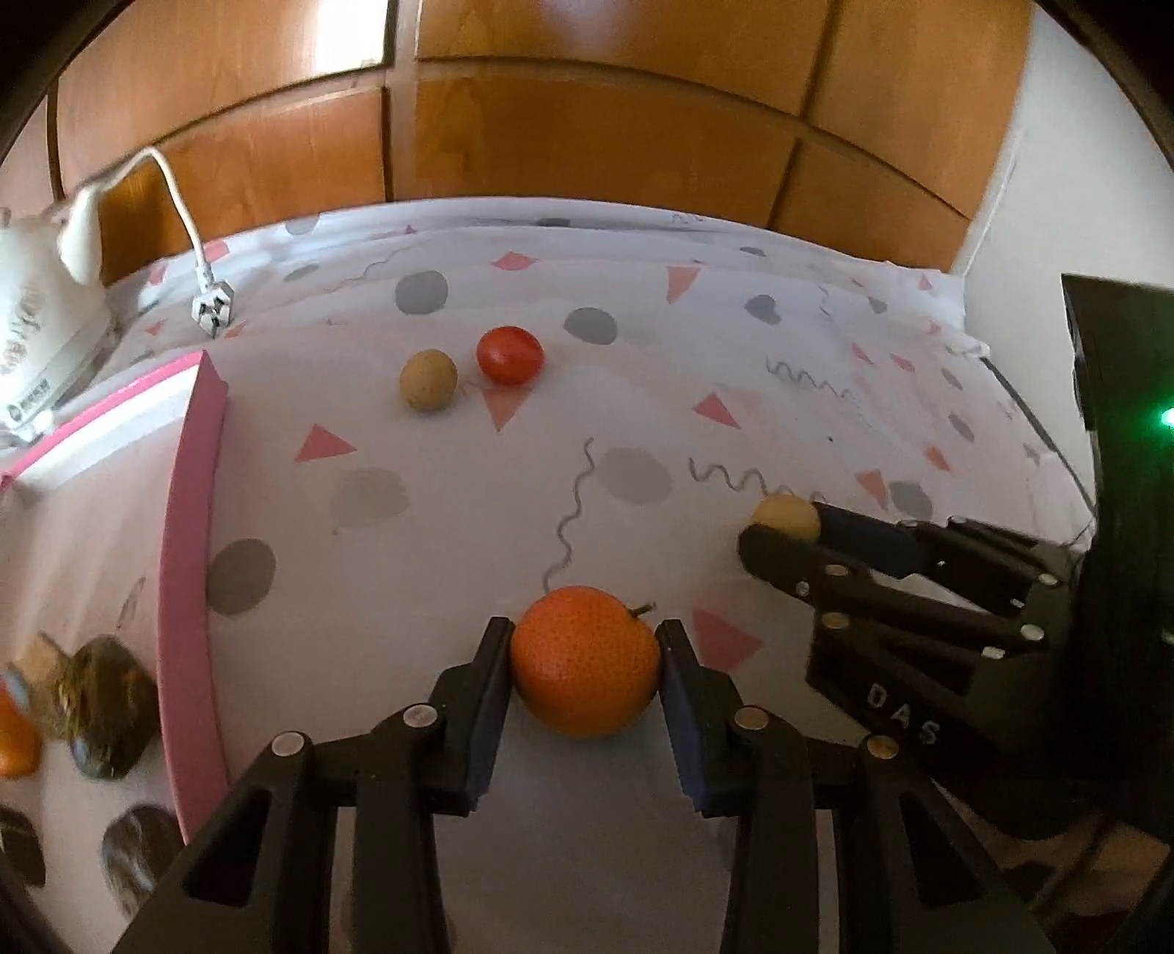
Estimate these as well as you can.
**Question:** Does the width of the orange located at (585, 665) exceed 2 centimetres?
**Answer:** Yes.

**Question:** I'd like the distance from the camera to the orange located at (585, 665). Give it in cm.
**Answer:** 9.1 centimetres.

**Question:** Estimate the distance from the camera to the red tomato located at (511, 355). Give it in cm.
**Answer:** 18.9 centimetres.

